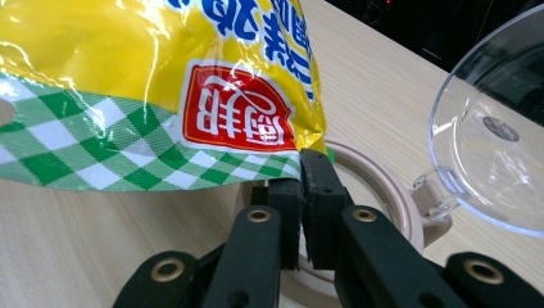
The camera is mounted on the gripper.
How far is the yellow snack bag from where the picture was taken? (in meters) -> 0.071 meters.
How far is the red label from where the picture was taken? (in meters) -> 0.085 meters.
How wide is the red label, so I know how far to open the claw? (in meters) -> 0.024 meters.
